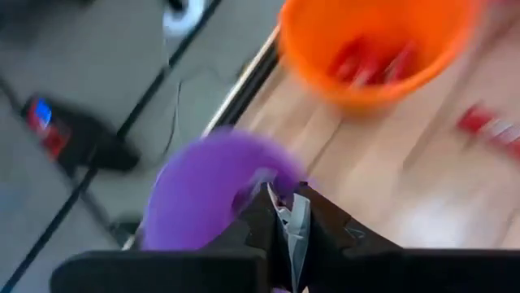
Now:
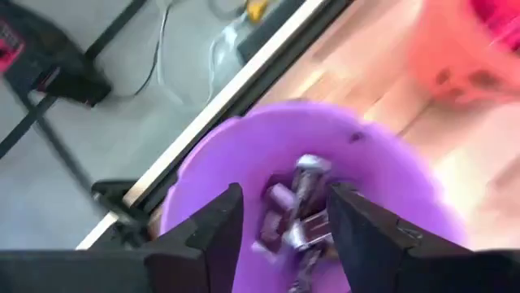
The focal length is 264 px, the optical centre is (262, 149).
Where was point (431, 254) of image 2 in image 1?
on the gripper
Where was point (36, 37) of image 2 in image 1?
[80, 124]
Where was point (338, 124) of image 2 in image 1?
[241, 142]
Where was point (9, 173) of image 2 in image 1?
[59, 244]
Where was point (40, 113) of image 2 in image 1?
[85, 186]
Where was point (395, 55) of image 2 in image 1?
[313, 92]
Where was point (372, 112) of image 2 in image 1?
[303, 134]
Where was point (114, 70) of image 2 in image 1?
[141, 140]
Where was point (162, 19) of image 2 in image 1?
[177, 92]
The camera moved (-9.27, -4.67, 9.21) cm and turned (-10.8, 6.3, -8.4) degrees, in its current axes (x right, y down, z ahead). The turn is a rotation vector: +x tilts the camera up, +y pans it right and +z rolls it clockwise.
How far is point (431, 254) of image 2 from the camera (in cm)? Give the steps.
In image 1: it moves with the camera, so can't triangulate
Depth ≈ 5.4 cm
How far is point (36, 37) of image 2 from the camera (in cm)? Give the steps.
In image 1: (80, 124)
Lens distortion: small
Corrected for the turn = (80, 124) rotated by (10.8, -6.3, 8.4) degrees = (33, 35)
Shift in x = 33 - 36 = -3 px, too small to triangulate
Depth ≈ 107.5 cm
